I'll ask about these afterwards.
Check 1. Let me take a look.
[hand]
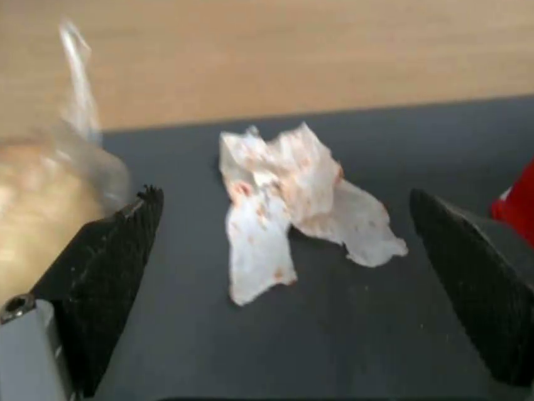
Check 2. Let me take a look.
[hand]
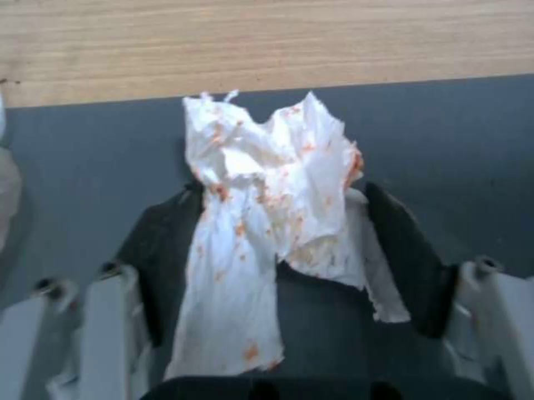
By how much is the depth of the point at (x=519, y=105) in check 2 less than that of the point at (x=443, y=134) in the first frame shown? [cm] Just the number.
9.7
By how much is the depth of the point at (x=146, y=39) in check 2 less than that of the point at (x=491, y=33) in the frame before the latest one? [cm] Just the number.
21.1
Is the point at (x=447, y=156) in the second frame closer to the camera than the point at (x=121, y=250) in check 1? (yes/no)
No.
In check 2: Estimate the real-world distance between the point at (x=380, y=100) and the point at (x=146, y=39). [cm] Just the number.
14.9
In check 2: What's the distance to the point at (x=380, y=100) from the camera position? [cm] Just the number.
15.7
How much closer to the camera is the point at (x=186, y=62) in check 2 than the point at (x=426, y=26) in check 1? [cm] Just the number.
21.5
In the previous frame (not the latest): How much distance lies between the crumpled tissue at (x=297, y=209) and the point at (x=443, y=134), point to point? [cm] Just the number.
15.6
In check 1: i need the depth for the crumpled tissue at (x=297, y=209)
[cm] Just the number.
19.1
